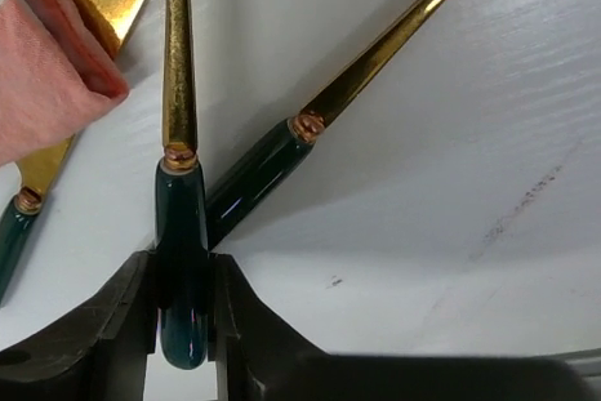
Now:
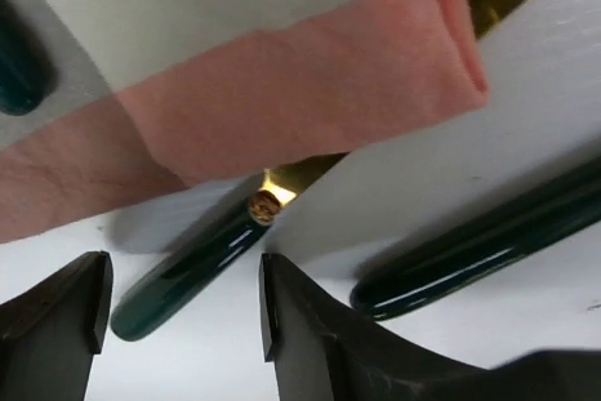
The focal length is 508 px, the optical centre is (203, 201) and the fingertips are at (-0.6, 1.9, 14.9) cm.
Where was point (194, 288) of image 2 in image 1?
[4, 278]
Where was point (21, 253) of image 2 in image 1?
out of view
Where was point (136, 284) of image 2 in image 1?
out of view
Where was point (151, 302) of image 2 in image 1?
out of view
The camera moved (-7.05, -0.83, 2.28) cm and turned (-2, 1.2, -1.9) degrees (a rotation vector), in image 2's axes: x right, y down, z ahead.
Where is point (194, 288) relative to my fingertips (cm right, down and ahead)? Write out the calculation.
Same point in image 1: (4, 278)
Lens distortion: small
Corrected for the turn = (4, 278) rotated by (2, -1.2, 1.9) degrees = (-10, 254)
Disparity in x = -10 − 194 = -204 px
Pixels from centre = -10 − 203 = -213 px
Depth = (focal length × move right − pixels from centre × move ahead) / disparity = (508 × (-7.05) − (-213) × 2.28) / (-204) = (-3581.4 − (-485.64)) / (-204) = -3095.76 / (-204) = 15.2 cm
Right of the camera = (x − centre x) × depth / focal length = (194 − 203) × 15.2 / 508 = -0.3 cm
Down from the camera = (y − centre y) × depth / focal length = (288 − 201) × 15.2 / 508 = 2.6 cm
From the fingertips = (right, down, depth) − fingertips = (-0.3, 2.6, 15.2) − (-0.6, 1.9, 14.9) = (0.3, 0.7, 0.3) cm
Between the fingers? yes
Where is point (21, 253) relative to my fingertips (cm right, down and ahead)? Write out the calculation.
Same point in image 1: out of view, so can't triangulate
Depth by eye ≈ 16.4 cm
Right of the camera = (x − centre x) × depth / focal length = (21 − 203) × 16.4 / 508 = -5.9 cm
Down from the camera = (y − centre y) × depth / focal length = (253 − 201) × 16.4 / 508 = 1.7 cm
From the fingertips = (right, down, depth) − fingertips = (-5.9, 1.7, 16.4) − (-0.6, 1.9, 14.9) = (-5.3, -0.2, 1.5) cm
Between the fingers? no
